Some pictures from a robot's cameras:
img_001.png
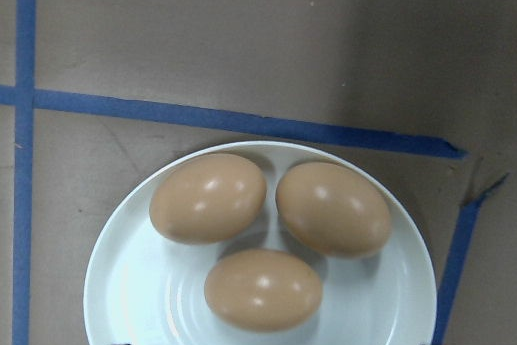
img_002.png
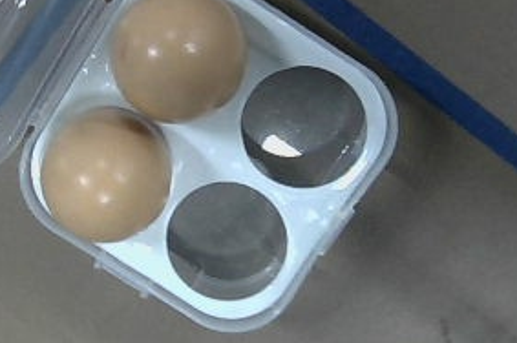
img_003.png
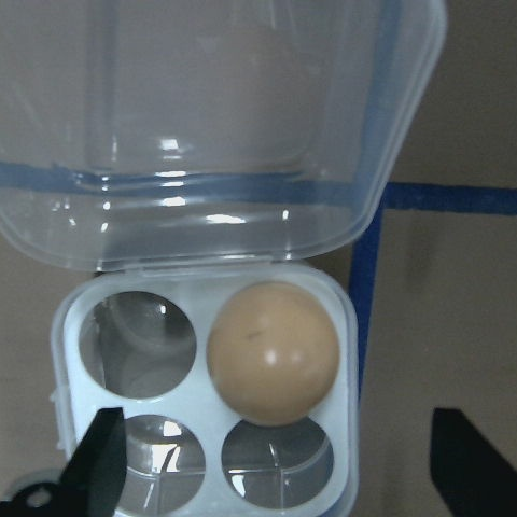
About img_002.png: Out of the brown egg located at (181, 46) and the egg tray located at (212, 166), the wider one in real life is the egg tray.
